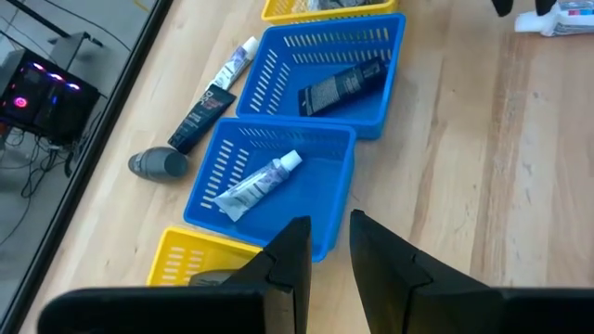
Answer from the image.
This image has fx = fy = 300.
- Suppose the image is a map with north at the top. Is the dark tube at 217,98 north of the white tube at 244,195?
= yes
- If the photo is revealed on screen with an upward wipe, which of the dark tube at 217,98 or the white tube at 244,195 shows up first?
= the white tube
